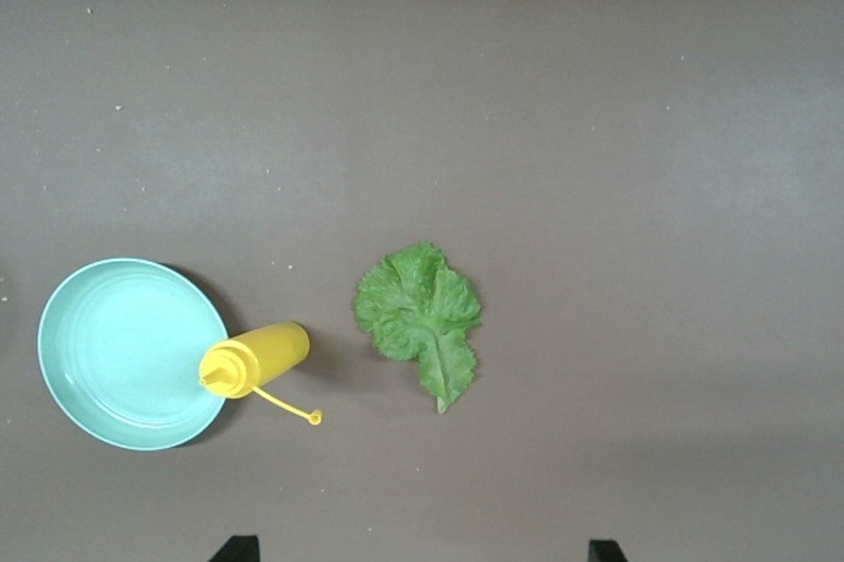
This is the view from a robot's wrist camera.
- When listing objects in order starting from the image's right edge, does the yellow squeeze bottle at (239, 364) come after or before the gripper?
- after
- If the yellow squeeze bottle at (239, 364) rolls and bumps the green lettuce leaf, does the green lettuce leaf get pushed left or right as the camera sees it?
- right
